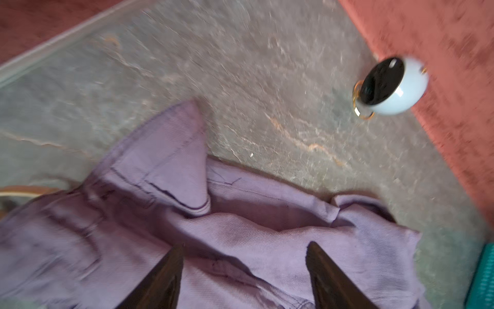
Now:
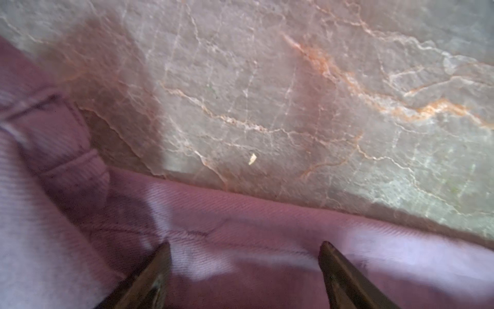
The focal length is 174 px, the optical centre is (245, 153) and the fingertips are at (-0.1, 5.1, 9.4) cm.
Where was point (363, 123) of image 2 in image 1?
[290, 148]
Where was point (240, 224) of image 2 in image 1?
[244, 181]
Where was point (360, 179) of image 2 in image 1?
[289, 168]
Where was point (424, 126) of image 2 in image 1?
[310, 152]
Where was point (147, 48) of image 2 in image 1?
[218, 109]
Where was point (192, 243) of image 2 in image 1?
[225, 187]
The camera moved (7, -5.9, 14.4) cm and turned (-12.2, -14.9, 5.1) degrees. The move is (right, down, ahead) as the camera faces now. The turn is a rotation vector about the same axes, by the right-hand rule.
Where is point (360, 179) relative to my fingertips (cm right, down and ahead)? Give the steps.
Same point in image 1: (289, 168)
Lens distortion: small
Corrected for the turn = (289, 168) rotated by (12.2, 14.9, -5.1) degrees = (342, 124)
Parallax in y = 124 - 179 = -55 px
Pixels from centre = 124 - 153 = -29 px
Depth = (focal length * move down - pixels from centre * move ahead) / parallax = (174 * (-5.9) - (-29) * 14.4) / (-55) = (-1026.6 - (-417.6)) / (-55) = -609 / (-55) = 11.1 cm
Right of the camera = (x - centre x) * depth / focal length = (360 - 245) * 11.1 / 174 = 7.3 cm
Down from the camera = (y - centre y) * depth / focal length = (179 - 153) * 11.1 / 174 = 1.7 cm
From the fingertips = (right, down, depth) - fingertips = (7.3, 1.7, 11.1) - (-0.1, 5.1, 9.4) = (7.4, -3.4, 1.7) cm
Between the fingers? no
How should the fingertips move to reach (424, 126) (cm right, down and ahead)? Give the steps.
Same point in image 1: (310, 152)
Lens distortion: small
Corrected for the turn = (310, 152) rotated by (12.2, 14.9, -5.1) degrees = (370, 102)
Parallax in x = 370 - 424 = -54 px
Pixels from centre = 370 - 245 = 125 px
Depth = (focal length * move right - pixels from centre * move ahead) / parallax = (174 * 7 - 125 * 14.4) / (-54) = (1218 - 1800) / (-54) = -582 / (-54) = 10.8 cm
Right of the camera ≈ 11.2 cm
Down from the camera ≈ -1.5 cm
From the fingertips = (right, down, depth) - fingertips = (11.2, -1.5, 10.8) - (-0.1, 5.1, 9.4) = (11.3, -6.6, 1.4) cm
Between the fingers? no
